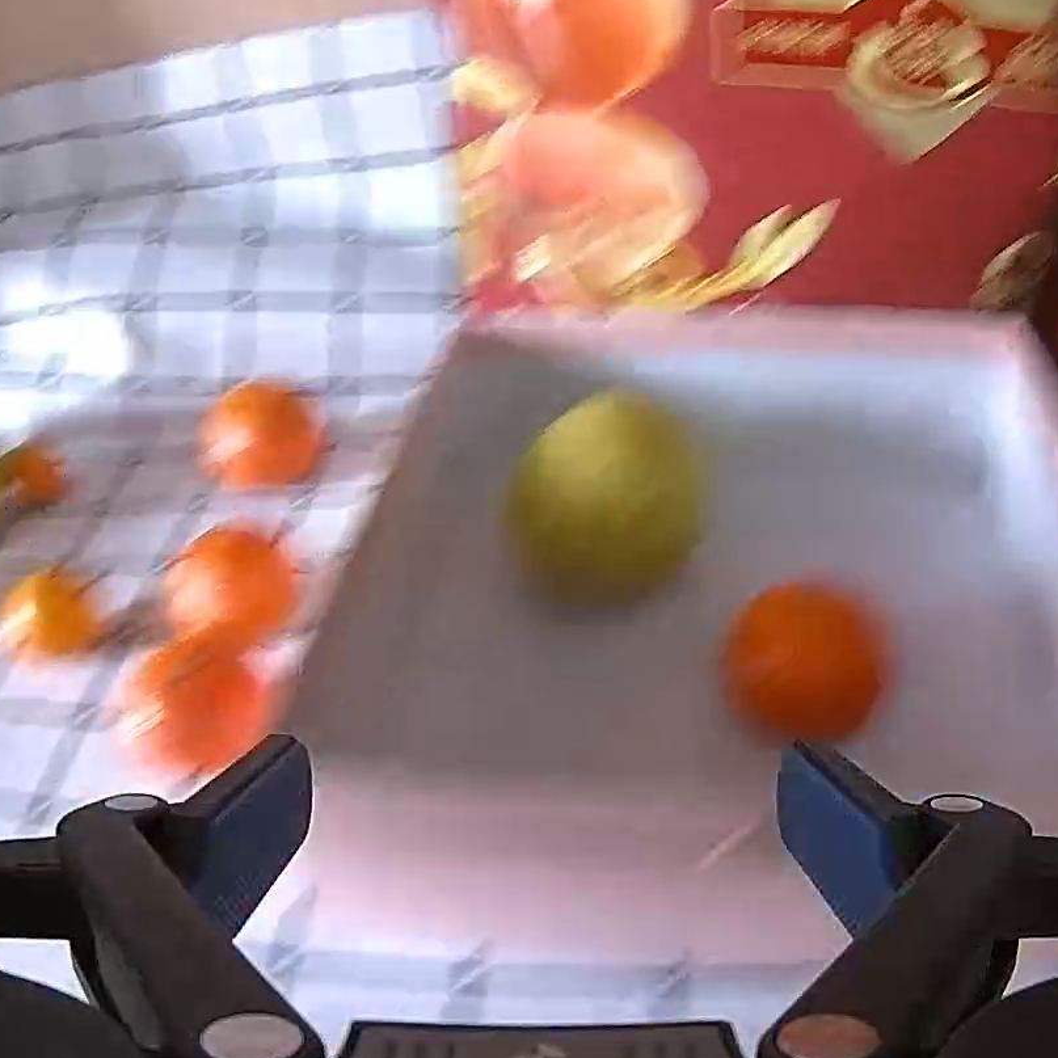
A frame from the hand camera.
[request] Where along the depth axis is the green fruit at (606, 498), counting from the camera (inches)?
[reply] 11.0 inches
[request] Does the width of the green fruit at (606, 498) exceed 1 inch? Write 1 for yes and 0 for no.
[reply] 1
